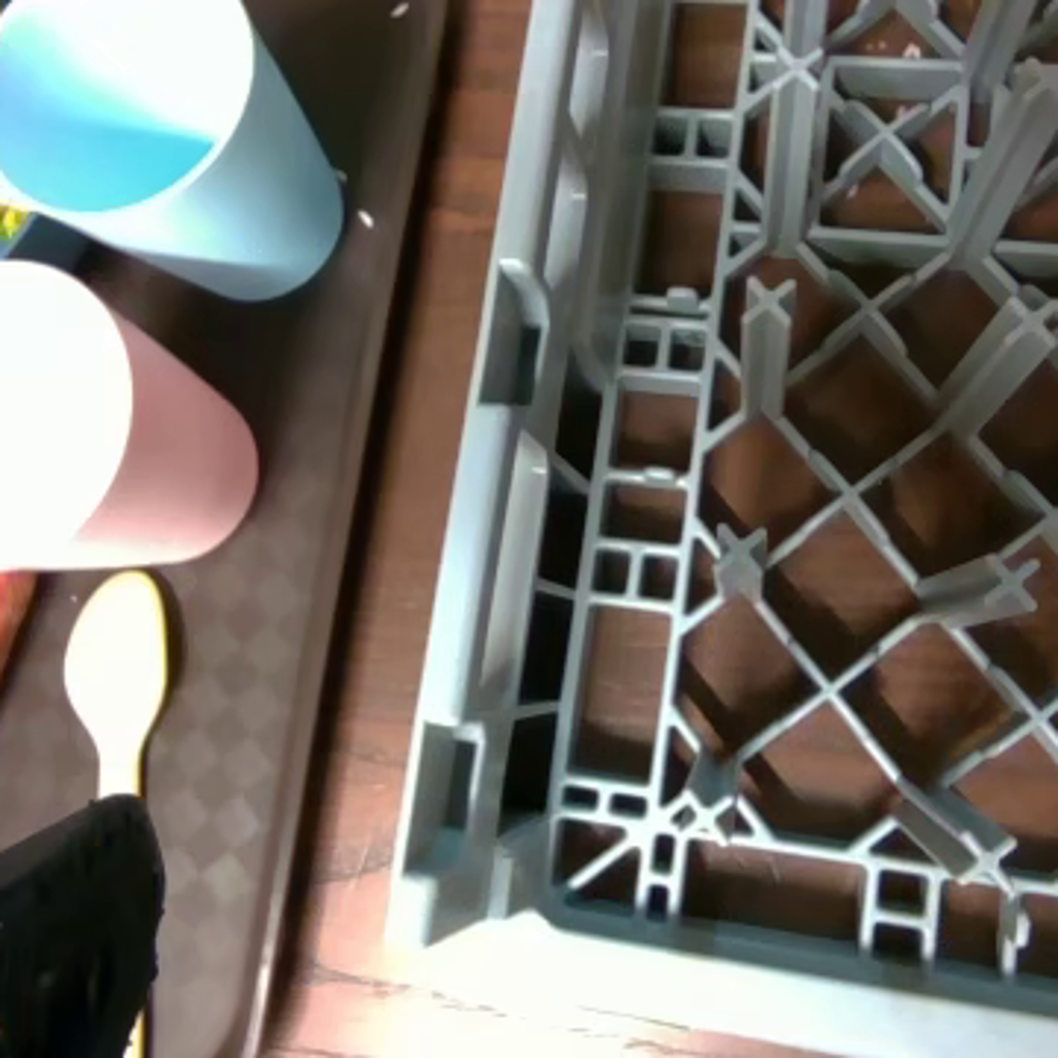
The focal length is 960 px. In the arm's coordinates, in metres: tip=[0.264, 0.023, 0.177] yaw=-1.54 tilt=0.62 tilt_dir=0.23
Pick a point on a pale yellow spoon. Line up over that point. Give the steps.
Pale yellow spoon: at (121, 633)
Spot straight below the gripper: (700, 760)
Error right in the image ≈ -0.181 m
Error up in the image ≈ 0.036 m
Image right, in the arm's axes = (cos(yaw), sin(yaw)) = (cos(-1.54), sin(-1.54)) = (0.031, -1.000)
Image up, in the arm's axes = (-sin(yaw), cos(yaw)) = (1.000, 0.031)
Move = error right × image right + error up × image up = -0.181 × (0.031, -1.000) + 0.036 × (1.000, 0.031) = (0.030, 0.182) m
Target = tip + move = (0.264, 0.023) + (0.030, 0.182) = (0.294, 0.205) m
Length of the move = √(0.030² + 0.182²) = 0.184 m
Already lined up (within 0.02 m)? 0.184 ≥ 0.02, so no
